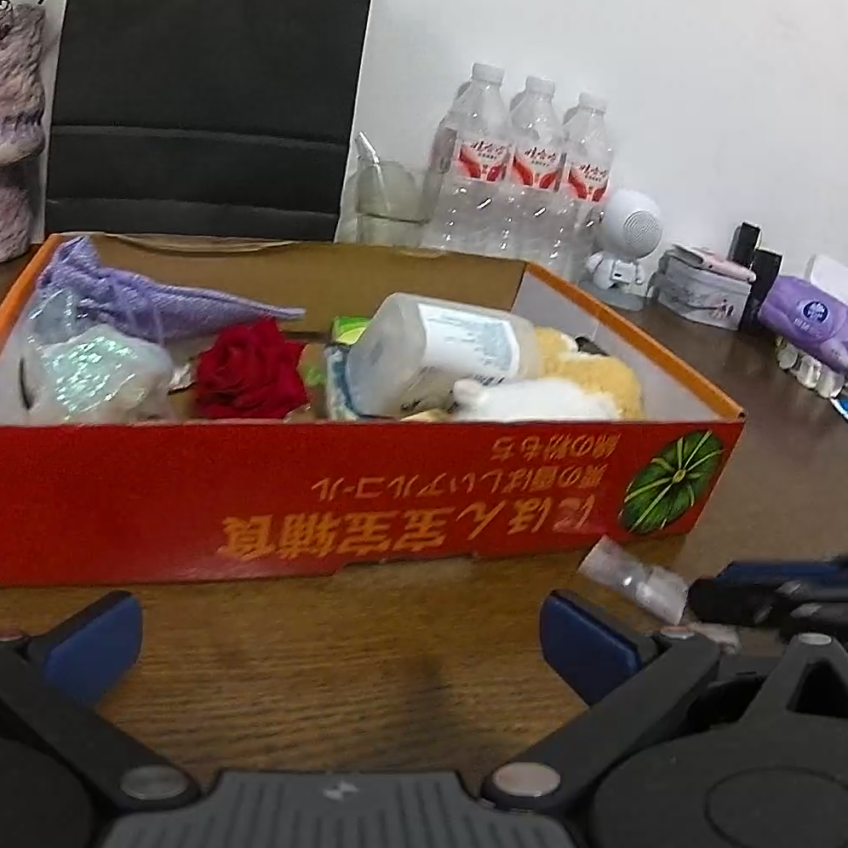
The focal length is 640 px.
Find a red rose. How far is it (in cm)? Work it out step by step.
Pixel: (249, 371)
Opposite edges: (196, 368), (297, 368)
Size in pixels = 297 - 196 = 101 px
Actual size ~ 4.9 cm
Depth = focal length * actual size / size in pixels = 640 * 4.9 / 101 = 31.0 cm
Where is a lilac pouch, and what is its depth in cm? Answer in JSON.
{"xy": [802, 313], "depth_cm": 56.2}
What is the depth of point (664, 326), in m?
0.64
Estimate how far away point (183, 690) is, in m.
0.19
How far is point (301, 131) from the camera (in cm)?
48.3
